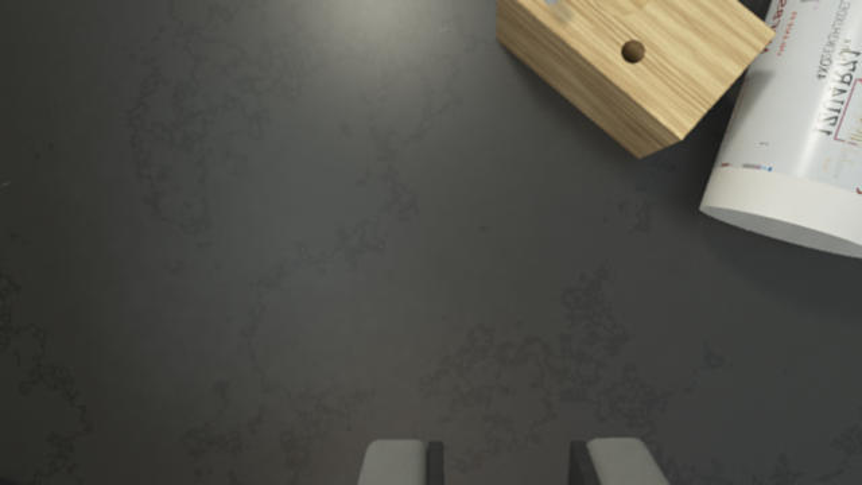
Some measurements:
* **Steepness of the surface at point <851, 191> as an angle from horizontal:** 5 deg
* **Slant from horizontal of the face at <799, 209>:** 20 deg
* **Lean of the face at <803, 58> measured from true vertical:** 44 deg
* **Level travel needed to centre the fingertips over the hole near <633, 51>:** 10.4 cm
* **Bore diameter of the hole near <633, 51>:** 0.8 cm
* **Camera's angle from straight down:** 6 deg
